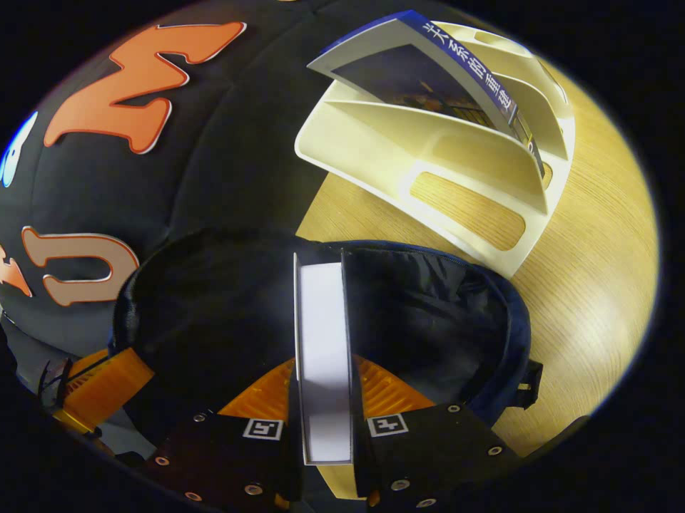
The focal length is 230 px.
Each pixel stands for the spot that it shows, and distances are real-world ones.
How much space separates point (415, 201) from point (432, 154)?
81mm

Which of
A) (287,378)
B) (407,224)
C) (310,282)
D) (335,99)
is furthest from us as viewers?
(407,224)

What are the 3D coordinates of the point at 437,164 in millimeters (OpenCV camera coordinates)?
(136, -144, 277)

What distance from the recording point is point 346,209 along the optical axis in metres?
0.427

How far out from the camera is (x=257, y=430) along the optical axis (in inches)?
2.20

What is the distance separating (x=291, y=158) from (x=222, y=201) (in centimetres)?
16.6

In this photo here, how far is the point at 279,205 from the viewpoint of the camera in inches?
17.73

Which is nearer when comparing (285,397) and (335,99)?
(285,397)

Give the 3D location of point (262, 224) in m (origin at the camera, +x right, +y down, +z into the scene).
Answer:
(-0.167, -0.078, 0.455)

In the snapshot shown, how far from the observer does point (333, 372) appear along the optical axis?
11.9cm

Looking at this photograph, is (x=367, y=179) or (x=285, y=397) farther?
(x=367, y=179)

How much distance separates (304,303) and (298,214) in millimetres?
388

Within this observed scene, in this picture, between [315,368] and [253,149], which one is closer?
[315,368]

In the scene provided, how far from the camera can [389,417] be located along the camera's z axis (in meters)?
0.068

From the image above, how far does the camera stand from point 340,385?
0.376 ft

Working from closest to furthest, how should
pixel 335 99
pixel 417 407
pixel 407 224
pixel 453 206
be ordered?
pixel 417 407, pixel 335 99, pixel 453 206, pixel 407 224

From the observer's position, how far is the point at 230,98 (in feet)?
0.884

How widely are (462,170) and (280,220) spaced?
370 millimetres

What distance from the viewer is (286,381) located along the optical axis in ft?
0.360

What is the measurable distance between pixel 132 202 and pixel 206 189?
151mm

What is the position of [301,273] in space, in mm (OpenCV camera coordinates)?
(-27, 13, 150)

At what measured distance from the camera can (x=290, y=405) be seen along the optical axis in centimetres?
8.5

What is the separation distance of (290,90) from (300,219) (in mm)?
329
